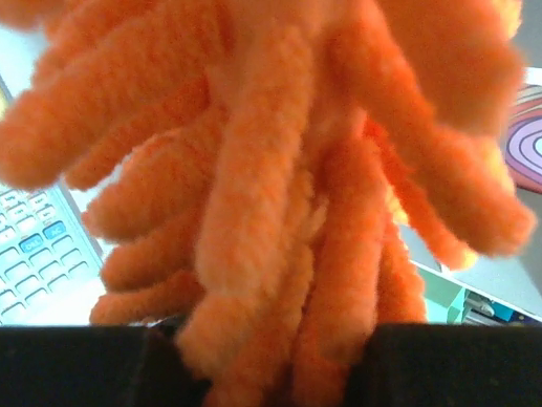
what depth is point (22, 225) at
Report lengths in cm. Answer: 21.7 cm.
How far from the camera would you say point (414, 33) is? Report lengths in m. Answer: 0.063 m.
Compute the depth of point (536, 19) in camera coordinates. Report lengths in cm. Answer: 22.4 cm.
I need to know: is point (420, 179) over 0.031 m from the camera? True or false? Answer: True.
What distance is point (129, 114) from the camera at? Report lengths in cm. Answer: 7.5 cm.
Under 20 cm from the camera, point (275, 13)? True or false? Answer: True.
